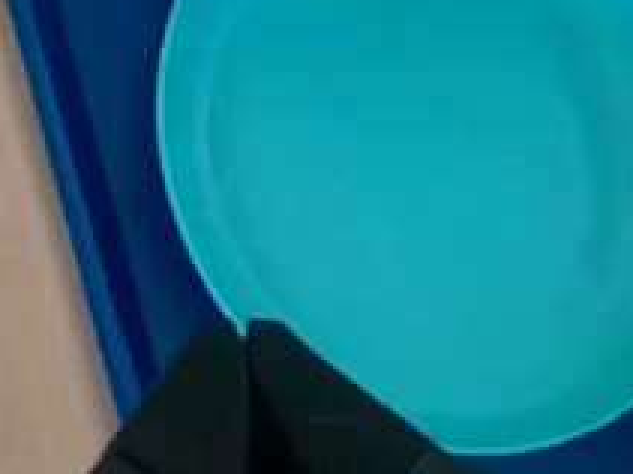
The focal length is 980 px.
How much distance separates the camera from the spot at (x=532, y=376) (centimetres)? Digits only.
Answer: 40.6
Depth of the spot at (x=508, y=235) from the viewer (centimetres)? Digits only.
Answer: 42.5
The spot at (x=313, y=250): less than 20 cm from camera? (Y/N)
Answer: N.
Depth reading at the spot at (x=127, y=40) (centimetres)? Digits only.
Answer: 38.4
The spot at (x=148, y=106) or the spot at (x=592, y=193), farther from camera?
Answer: spot at (x=592, y=193)
